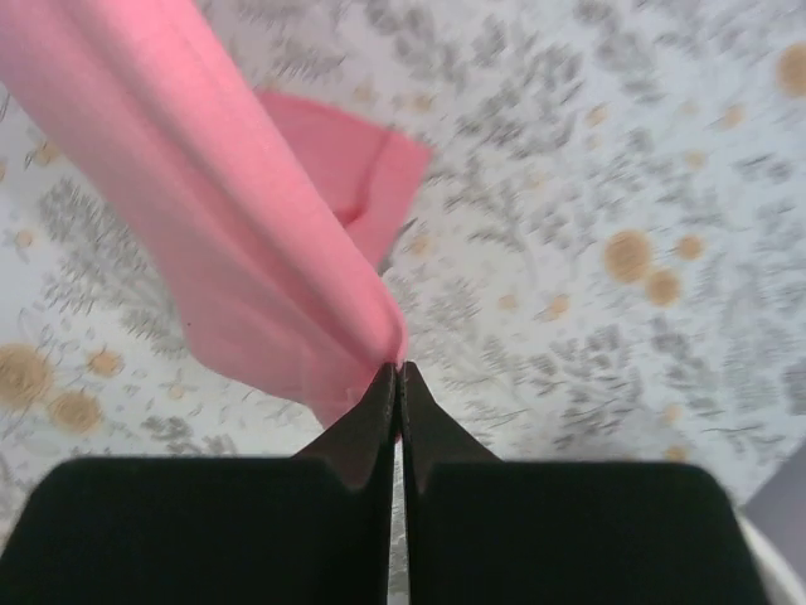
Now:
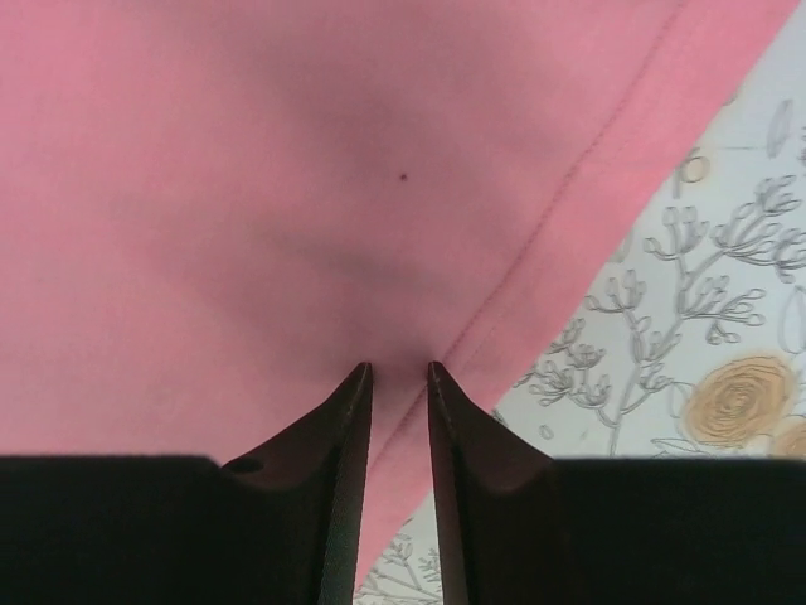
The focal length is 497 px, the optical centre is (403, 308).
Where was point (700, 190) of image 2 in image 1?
[595, 151]
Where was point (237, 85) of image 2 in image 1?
[440, 92]
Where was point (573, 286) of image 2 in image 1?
[552, 185]
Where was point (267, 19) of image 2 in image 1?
[453, 74]
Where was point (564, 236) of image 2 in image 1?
[548, 163]
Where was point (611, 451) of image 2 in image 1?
[573, 277]
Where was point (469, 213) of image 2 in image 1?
[513, 149]
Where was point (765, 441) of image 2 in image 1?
[642, 282]
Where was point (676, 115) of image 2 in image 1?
[583, 122]
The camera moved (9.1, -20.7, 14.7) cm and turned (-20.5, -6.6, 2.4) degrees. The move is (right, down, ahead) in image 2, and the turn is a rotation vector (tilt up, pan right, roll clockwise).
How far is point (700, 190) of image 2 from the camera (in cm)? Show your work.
Match in image 1: (595, 151)
Lens distortion: small
Corrected for the turn = (595, 151) rotated by (20.5, 6.6, -2.4) degrees = (704, -113)
Parallax in y = -113 - 190 = -303 px
Pixels from centre = -113 - 308 = -421 px
Depth = (focal length * move down - pixels from centre * move ahead) / parallax = (497 * (-20.7) - (-421) * 14.7) / (-303) = (-10287.9 - (-6188.7)) / (-303) = -4099.2 / (-303) = 13.5 cm
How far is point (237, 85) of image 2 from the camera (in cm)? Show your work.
Match in image 1: (440, 92)
Lens distortion: small
Corrected for the turn = (440, 92) rotated by (20.5, 6.6, -2.4) degrees = (501, -182)
Parallax in y = -182 - 85 = -267 px
Pixels from centre = -182 - 308 = -490 px
Depth = (focal length * move down - pixels from centre * move ahead) / parallax = (497 * (-20.7) - (-490) * 14.7) / (-267) = (-10287.9 - (-7203)) / (-267) = -3084.9 / (-267) = 11.6 cm
